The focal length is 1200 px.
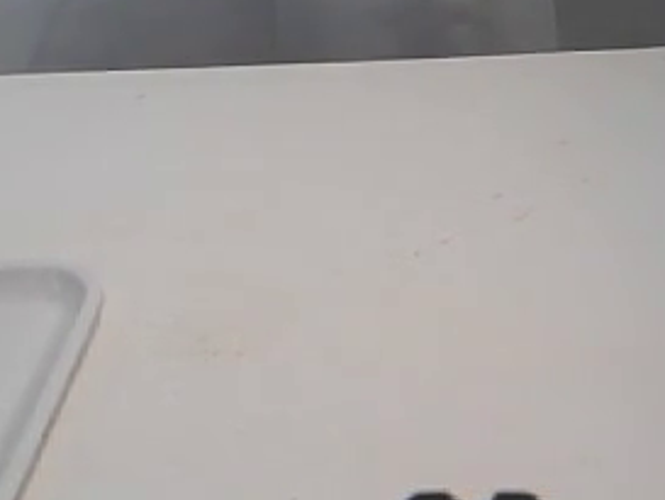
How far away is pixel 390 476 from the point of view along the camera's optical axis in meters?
0.397

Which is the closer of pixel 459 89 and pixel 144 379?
pixel 144 379

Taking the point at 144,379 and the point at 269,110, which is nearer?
the point at 144,379

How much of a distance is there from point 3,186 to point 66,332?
0.499 feet

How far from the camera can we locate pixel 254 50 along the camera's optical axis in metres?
0.831

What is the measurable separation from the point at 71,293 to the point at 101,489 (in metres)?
0.118

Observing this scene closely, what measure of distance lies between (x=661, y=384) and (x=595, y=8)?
1.603ft

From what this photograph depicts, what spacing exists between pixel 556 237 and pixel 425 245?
0.191 feet

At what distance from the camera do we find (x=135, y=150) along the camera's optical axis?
2.075 ft

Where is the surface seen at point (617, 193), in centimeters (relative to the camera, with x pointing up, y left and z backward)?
(2.7, -13.3, -55.4)

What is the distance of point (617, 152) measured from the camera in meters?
0.592

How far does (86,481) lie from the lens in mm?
408

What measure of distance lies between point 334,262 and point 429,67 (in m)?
0.223

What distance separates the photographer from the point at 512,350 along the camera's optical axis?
45.4 cm

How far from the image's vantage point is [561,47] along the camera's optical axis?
87.0 centimetres

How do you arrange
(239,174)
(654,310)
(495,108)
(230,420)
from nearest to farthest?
(230,420) < (654,310) < (239,174) < (495,108)

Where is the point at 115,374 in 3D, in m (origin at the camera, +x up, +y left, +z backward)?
(-0.047, 0.081, -0.461)

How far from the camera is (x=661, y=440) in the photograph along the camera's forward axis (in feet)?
1.314

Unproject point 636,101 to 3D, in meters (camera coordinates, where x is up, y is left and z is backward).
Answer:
(0.081, -0.165, -0.644)

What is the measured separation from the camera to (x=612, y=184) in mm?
564

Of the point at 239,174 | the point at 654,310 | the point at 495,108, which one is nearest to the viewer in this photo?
the point at 654,310

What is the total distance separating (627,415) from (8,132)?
0.387 metres

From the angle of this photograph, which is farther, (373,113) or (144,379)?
(373,113)
